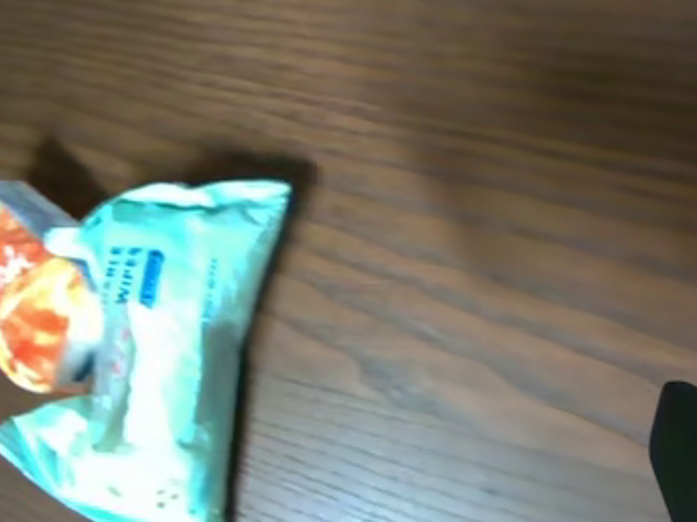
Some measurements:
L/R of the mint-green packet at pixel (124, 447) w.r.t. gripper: Left
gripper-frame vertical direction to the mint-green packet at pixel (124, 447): Down
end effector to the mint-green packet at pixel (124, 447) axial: 79mm
